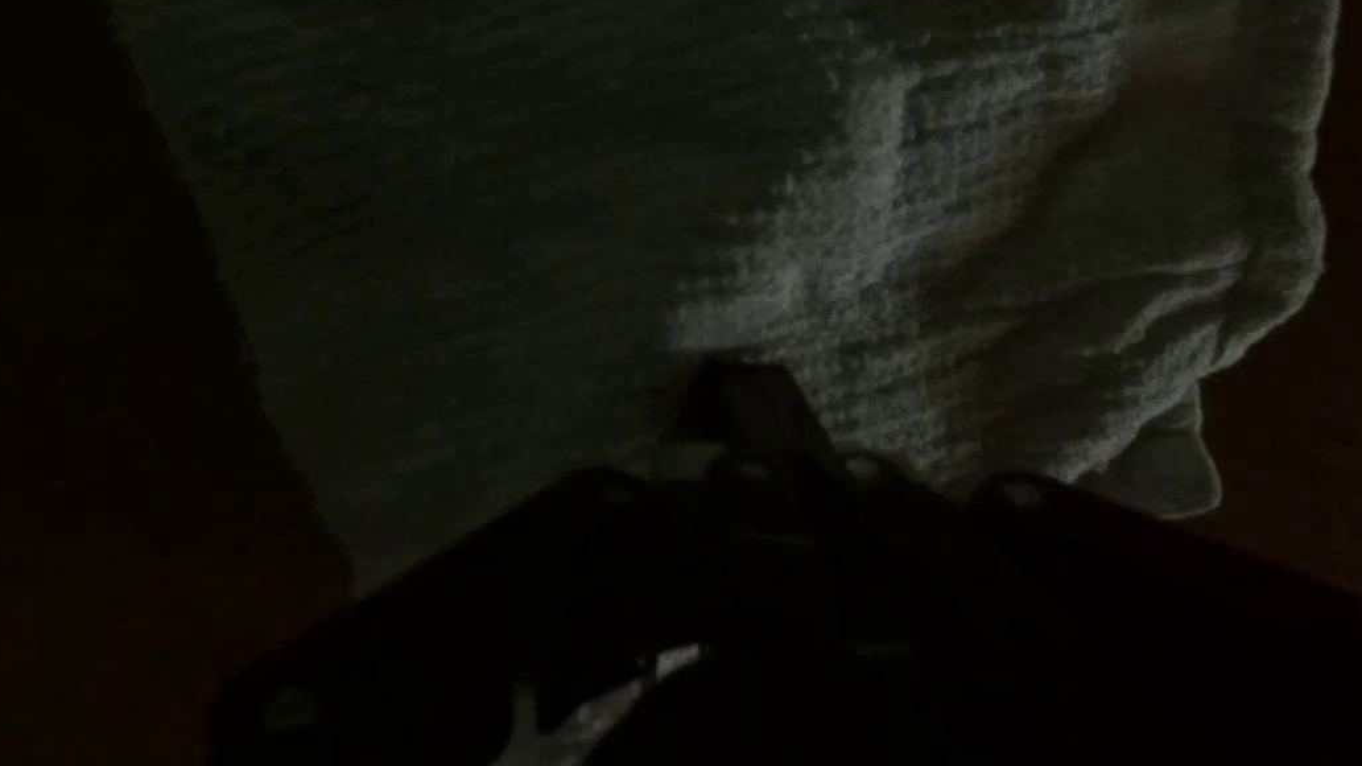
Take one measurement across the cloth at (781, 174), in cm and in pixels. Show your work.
Actual size ≈ 20.0 cm
Edges: (208, 227), (1315, 126)
Size in the image = √((1315 − 208)² + (227 − 126)²) = 1112 px
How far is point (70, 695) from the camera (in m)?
0.206
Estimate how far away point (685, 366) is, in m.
0.166
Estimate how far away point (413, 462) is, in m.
0.175
